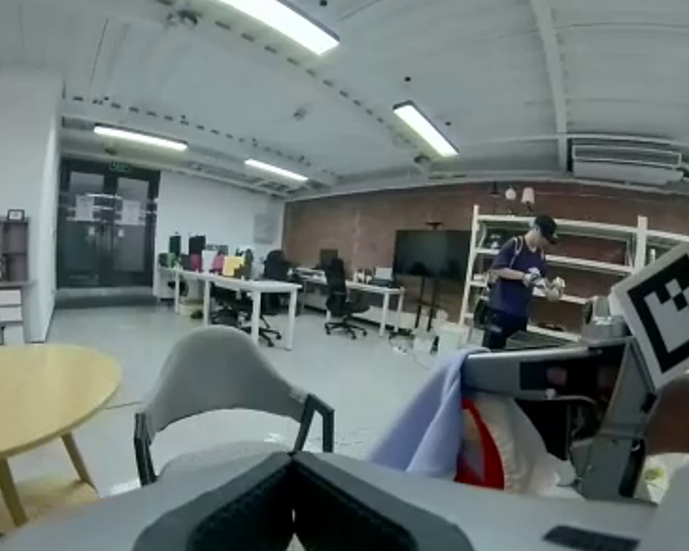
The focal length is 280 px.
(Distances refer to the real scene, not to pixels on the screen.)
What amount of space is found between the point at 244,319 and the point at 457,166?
152.36 inches

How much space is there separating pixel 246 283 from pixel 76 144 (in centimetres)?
370.7

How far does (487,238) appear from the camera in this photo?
3699 mm

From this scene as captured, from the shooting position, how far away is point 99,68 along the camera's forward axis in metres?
1.873

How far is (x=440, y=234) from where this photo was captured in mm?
4297

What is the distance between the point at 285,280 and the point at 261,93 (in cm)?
224.6

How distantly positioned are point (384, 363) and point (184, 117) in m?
4.037

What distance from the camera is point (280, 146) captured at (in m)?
4.334

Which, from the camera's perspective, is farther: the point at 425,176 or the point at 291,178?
the point at 291,178

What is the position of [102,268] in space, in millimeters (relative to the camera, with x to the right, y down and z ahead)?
(-4113, -225, 3835)

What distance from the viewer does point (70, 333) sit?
90.08 inches

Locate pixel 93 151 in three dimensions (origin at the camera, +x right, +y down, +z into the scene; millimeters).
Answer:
(-3689, -2057, 3191)

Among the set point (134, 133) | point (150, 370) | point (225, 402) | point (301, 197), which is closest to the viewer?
point (225, 402)

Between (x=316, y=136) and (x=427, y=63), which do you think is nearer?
(x=427, y=63)

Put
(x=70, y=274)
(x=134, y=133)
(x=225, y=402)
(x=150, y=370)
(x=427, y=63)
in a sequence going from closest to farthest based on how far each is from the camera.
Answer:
(x=225, y=402) → (x=150, y=370) → (x=427, y=63) → (x=134, y=133) → (x=70, y=274)

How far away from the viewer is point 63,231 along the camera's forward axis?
10.877ft

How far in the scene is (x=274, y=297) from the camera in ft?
10.673

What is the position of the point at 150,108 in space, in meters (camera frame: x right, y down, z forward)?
(-2.317, -2.211, 2.844)

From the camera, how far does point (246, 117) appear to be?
133.02 inches

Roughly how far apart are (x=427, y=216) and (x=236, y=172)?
3.517m

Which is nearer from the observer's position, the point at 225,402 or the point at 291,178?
the point at 225,402

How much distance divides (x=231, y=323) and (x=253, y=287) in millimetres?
1097

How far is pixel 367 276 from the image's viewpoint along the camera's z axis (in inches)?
201.71
